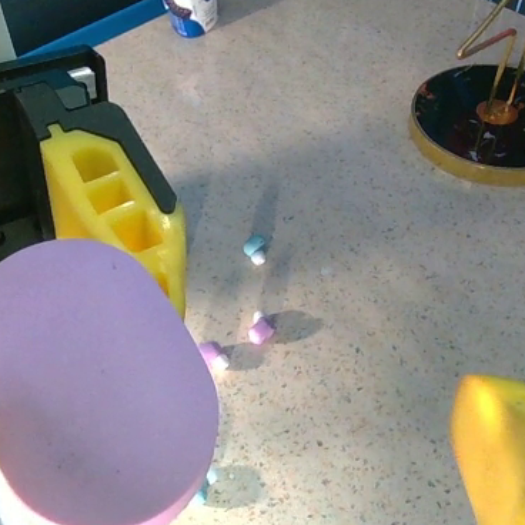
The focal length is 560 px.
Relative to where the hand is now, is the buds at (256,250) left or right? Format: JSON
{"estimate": "right"}
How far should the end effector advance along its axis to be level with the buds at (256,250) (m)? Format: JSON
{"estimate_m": 0.335}
